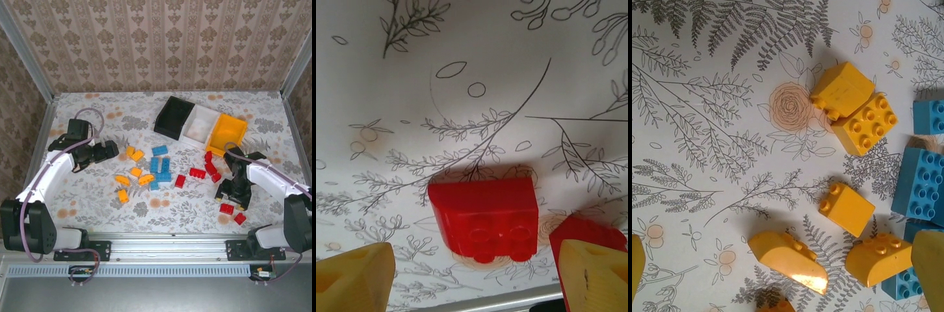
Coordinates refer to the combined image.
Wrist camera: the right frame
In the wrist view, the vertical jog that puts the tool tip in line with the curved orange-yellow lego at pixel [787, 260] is 8.6 centimetres down.
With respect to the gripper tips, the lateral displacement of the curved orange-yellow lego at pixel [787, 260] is 0.8 centimetres right.
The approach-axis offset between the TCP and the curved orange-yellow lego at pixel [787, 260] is 6.8 centimetres.
